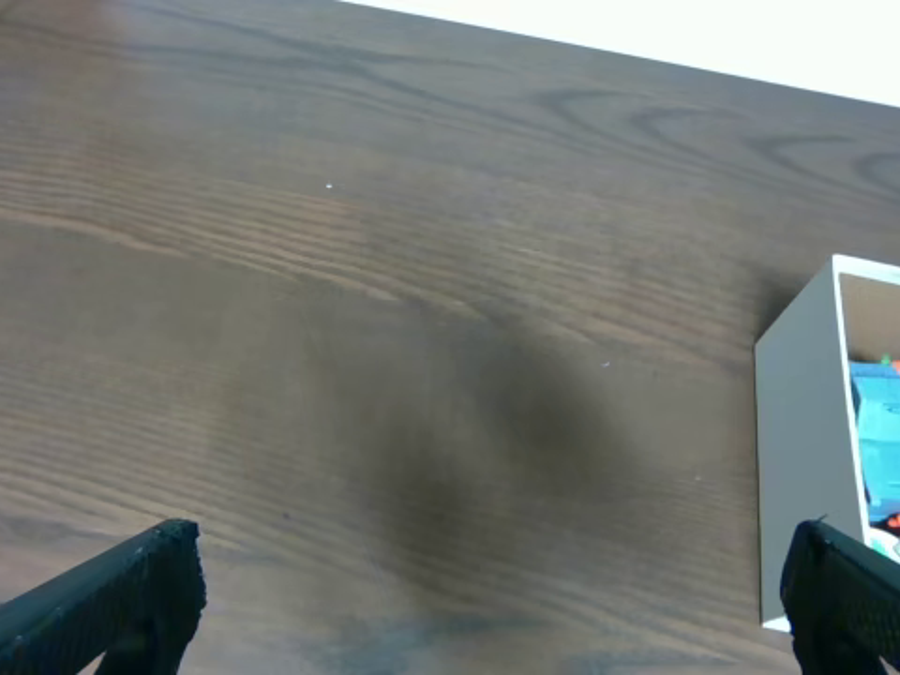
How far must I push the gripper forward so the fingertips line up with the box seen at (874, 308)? 10.4 inches
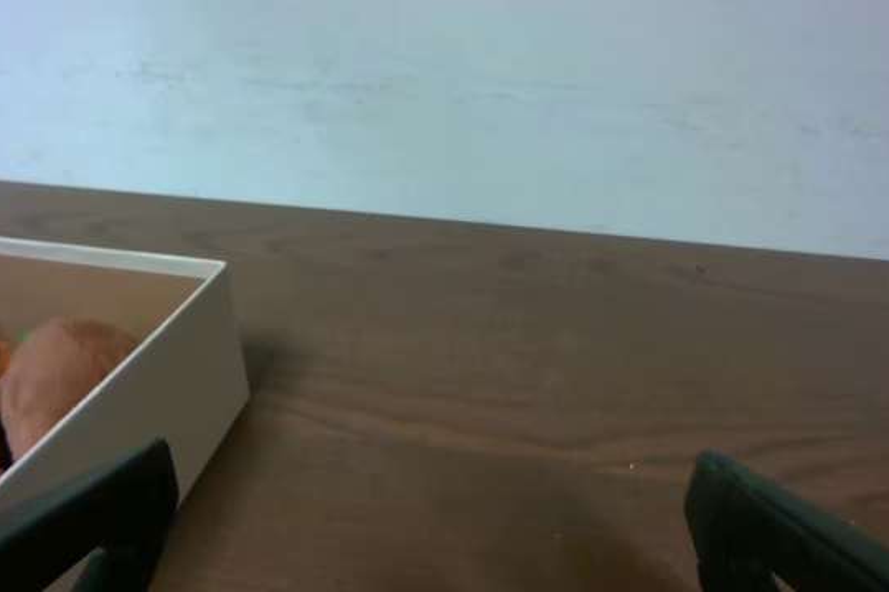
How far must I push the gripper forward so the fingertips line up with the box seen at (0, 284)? 9.1 inches
